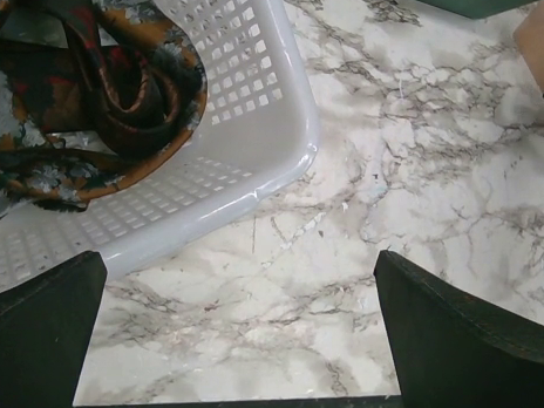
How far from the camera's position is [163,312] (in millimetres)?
349

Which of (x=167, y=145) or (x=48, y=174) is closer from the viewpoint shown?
(x=48, y=174)

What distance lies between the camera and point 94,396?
12.81 inches

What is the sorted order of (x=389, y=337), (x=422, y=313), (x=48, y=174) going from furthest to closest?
(x=48, y=174), (x=389, y=337), (x=422, y=313)

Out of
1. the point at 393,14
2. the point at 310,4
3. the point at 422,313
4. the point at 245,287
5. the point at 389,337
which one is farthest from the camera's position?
the point at 393,14

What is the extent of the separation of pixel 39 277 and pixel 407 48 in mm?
439

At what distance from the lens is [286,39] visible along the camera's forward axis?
0.912 feet

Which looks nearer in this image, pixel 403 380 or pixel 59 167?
pixel 403 380

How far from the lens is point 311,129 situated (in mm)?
284

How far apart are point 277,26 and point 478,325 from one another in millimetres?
232

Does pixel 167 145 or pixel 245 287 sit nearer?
pixel 167 145

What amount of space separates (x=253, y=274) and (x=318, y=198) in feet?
0.299

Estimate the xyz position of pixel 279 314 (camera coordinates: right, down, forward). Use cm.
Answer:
(0.6, 9.5, 39.7)

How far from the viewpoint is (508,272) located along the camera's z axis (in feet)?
1.777

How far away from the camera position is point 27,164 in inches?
9.94

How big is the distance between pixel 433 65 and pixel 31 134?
1.284 feet

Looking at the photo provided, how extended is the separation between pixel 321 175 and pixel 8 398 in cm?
34.7

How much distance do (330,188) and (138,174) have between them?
7.80 inches

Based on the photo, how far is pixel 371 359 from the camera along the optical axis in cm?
44.4

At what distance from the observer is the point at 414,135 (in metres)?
0.471

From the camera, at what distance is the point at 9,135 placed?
11.08 inches

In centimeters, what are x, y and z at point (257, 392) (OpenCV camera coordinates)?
(-1.2, 15.9, 38.7)

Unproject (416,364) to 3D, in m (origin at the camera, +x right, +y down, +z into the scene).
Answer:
(0.036, 0.039, 0.114)
